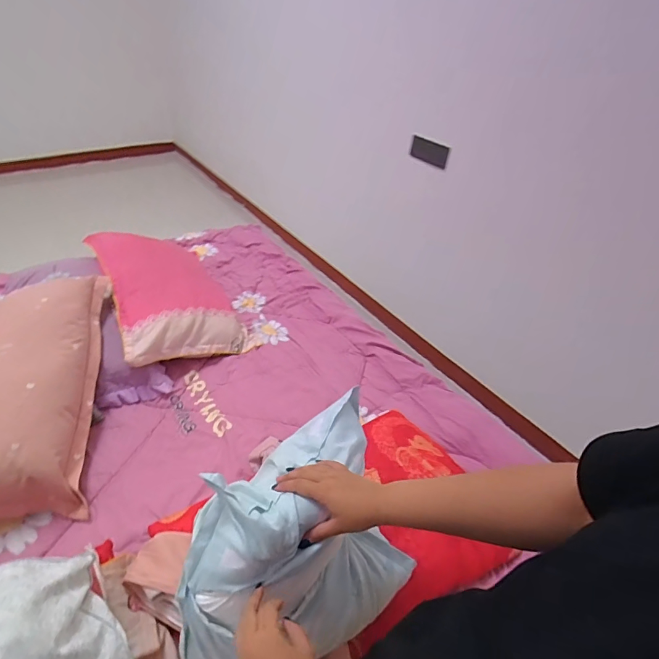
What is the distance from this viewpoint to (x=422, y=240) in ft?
6.420

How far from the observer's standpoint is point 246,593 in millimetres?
440

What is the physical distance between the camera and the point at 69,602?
0.495 meters

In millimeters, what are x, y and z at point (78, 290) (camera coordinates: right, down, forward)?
(-642, -96, 1002)

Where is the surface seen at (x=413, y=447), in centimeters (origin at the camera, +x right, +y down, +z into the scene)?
(18.5, 27.0, 91.9)

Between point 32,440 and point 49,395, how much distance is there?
0.349 feet

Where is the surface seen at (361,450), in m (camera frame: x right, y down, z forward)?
(0.045, 0.185, 0.608)

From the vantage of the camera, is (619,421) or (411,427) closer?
(411,427)

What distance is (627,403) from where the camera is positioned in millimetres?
1238

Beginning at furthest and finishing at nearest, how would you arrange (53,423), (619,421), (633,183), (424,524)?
(619,421), (633,183), (53,423), (424,524)

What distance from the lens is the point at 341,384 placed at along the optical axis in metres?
1.116

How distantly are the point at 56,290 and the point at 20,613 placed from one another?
29.31 inches

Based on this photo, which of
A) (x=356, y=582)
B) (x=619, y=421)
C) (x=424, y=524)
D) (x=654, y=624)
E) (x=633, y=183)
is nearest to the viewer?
(x=654, y=624)

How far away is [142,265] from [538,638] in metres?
1.264

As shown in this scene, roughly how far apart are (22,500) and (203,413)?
416 millimetres

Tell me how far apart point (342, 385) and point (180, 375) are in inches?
17.73

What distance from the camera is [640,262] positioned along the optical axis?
3.185 ft

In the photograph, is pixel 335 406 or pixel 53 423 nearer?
pixel 335 406

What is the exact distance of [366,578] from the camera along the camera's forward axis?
0.577 m

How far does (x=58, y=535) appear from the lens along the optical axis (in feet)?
2.427

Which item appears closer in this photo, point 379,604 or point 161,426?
point 379,604

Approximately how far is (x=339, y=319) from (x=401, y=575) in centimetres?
80.3

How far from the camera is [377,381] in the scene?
113.4 centimetres
